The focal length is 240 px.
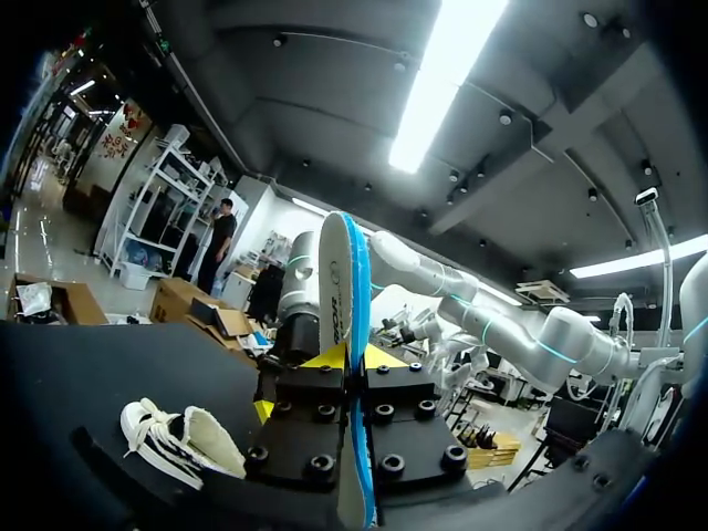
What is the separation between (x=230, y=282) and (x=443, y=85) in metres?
4.049

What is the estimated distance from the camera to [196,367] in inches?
18.06

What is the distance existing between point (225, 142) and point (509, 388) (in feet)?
26.293

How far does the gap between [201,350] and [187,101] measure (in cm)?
387.0

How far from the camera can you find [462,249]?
4635 mm

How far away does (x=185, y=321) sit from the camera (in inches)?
47.82

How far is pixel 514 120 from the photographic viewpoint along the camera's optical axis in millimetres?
1708

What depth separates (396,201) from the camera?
465.9 cm

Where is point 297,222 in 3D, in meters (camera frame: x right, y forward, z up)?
(-1.363, 5.213, 0.841)

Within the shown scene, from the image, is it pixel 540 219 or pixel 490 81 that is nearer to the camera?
pixel 490 81

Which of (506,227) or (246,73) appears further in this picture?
(506,227)

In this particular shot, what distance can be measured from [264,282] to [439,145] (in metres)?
3.271

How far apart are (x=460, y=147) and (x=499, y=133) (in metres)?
0.617

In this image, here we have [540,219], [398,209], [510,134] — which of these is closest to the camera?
[510,134]

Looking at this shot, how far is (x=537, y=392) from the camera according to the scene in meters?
3.967

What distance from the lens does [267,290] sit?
350.6 cm

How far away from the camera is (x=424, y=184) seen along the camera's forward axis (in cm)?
370.1

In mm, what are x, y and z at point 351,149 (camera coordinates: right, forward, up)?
(-88, 3649, 1852)

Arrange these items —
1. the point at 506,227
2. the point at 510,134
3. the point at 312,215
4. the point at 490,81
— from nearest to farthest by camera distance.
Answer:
the point at 490,81 → the point at 510,134 → the point at 506,227 → the point at 312,215

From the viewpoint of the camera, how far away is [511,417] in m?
3.015

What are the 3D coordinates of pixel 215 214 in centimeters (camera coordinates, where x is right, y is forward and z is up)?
(-231.8, 329.1, 74.7)

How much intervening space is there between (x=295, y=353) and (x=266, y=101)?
13.616 feet

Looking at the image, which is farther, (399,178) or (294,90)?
(399,178)
